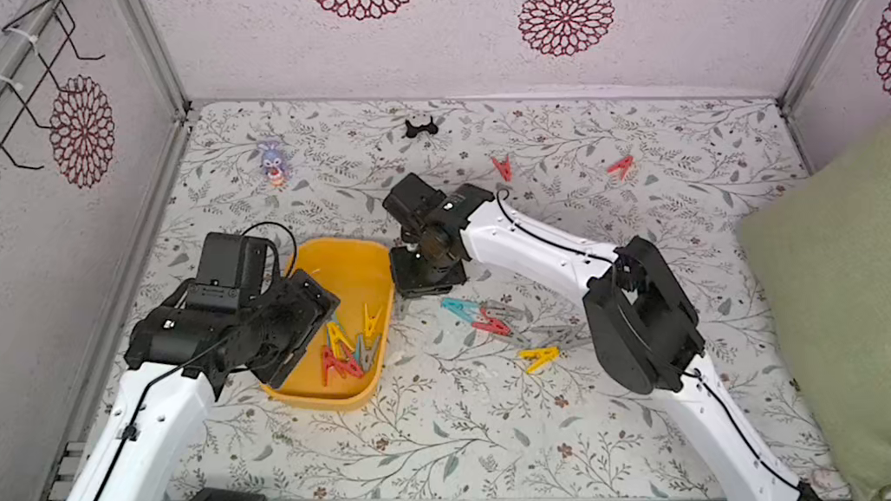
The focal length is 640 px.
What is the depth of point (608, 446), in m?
0.844
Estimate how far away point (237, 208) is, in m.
1.090
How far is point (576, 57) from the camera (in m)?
1.226
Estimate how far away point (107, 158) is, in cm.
103.8
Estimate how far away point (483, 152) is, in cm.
116.1
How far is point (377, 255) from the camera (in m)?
0.956
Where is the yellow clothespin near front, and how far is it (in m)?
(538, 358), 0.913 m
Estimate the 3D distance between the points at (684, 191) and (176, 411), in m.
0.877
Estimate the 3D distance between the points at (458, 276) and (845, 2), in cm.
80.1
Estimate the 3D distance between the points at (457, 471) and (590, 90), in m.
0.752
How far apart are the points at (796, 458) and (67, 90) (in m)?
1.121
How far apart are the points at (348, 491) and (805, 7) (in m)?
1.066
